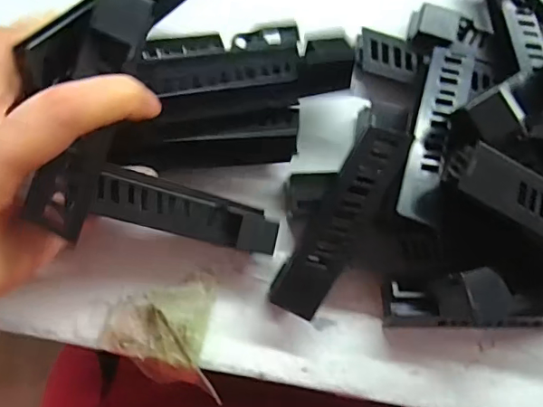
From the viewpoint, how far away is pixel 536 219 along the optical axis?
224 mm

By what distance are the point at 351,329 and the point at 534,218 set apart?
10.1 centimetres

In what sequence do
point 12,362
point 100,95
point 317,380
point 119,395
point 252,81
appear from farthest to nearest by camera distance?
point 12,362, point 119,395, point 317,380, point 252,81, point 100,95

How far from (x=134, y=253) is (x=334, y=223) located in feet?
0.321

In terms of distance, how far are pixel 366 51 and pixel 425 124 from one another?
0.055 meters

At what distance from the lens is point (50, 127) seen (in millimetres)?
182

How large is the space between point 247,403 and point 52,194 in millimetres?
272

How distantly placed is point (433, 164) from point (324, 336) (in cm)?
10.0

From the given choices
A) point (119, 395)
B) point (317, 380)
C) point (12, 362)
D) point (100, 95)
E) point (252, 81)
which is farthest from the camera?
point (12, 362)

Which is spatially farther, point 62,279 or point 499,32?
point 499,32

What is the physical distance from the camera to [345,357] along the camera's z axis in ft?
0.866

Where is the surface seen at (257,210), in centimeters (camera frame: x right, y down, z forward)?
(-0.7, 0.3, 26.6)

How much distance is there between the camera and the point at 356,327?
0.876 ft

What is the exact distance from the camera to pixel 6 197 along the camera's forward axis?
0.193 meters

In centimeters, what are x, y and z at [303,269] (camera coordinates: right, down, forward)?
(1.5, 3.0, 24.4)

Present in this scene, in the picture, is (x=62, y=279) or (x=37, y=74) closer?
(x=37, y=74)

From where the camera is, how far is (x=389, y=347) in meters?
0.267

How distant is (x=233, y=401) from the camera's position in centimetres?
41.0

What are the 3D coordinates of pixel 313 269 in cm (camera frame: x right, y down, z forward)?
(2.0, 3.0, 24.4)

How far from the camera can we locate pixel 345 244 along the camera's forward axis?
0.242 meters

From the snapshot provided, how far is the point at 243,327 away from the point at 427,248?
0.324 ft

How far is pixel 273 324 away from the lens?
26.2 cm

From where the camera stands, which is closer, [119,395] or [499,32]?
[499,32]
